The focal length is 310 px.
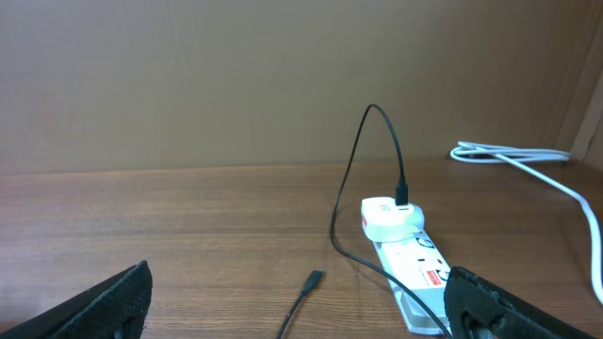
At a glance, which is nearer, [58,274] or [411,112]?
[58,274]

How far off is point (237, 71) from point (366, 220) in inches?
14.31

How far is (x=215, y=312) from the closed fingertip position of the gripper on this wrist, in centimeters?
25.5

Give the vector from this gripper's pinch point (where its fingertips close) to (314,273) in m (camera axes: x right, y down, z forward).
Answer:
(0.018, 0.084, 0.252)

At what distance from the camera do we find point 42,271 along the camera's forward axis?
0.376 m

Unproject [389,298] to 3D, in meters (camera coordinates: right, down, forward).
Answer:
(0.093, 0.133, 0.312)

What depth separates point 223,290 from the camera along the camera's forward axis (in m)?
0.334

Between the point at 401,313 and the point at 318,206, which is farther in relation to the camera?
the point at 318,206

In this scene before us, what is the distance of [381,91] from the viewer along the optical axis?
56.9 cm

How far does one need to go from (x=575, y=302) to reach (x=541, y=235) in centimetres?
11.0

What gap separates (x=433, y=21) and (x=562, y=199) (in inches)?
13.70

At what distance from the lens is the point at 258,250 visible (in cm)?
38.9

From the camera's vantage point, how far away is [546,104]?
0.566 meters

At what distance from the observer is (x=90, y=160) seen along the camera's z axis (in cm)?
64.3

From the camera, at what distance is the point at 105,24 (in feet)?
1.736

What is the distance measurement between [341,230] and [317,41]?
1.079ft

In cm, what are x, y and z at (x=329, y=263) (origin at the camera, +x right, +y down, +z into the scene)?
(3.7, 11.2, 36.3)

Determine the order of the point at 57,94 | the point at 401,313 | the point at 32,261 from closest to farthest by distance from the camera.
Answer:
the point at 401,313, the point at 32,261, the point at 57,94

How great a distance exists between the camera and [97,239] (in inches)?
16.88

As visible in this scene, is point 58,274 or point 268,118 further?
point 268,118

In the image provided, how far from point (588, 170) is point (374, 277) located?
1.571 ft

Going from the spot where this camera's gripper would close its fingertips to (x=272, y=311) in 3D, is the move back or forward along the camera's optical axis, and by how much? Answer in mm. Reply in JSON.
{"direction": "forward", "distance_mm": 211}

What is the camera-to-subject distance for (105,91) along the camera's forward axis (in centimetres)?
58.0

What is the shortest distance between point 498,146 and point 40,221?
2.709 ft

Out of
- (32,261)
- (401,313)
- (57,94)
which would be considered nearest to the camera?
(401,313)

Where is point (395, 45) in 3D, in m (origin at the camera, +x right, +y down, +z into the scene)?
(0.170, -0.216, 0.534)

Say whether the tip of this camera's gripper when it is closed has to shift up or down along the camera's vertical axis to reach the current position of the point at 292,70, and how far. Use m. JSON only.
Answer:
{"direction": "up", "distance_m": 0.215}
